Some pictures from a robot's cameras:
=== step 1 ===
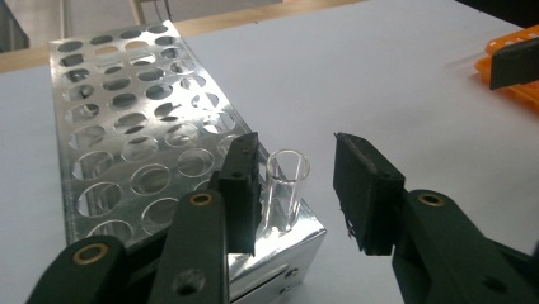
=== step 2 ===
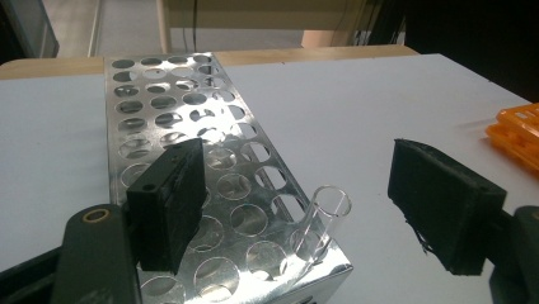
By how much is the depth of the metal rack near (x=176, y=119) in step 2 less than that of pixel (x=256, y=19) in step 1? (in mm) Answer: 290 millimeters
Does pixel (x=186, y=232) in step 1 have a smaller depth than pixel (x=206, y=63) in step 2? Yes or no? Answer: yes
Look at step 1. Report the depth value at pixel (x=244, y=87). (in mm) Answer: 316 millimeters
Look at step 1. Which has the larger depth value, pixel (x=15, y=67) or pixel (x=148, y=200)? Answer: pixel (x=15, y=67)
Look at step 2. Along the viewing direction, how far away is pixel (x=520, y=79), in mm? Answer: 920 millimeters
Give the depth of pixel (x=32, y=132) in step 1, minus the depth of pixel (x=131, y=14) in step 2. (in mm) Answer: -2240 millimeters
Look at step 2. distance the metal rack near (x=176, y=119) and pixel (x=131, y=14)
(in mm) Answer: 2875 millimeters
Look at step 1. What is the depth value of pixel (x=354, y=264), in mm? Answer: 186 millimeters
